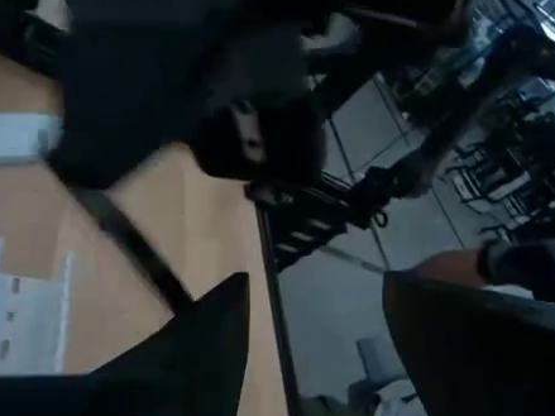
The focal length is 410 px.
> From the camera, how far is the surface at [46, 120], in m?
0.422 meters
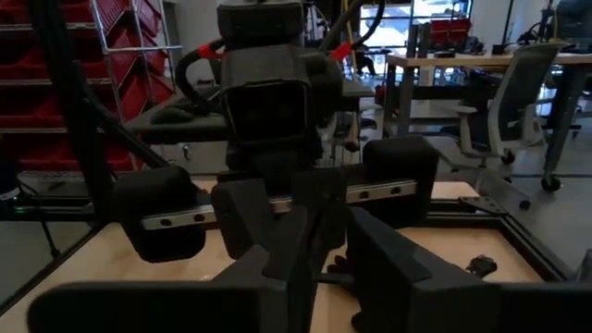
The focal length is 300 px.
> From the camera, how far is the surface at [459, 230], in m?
0.526 meters
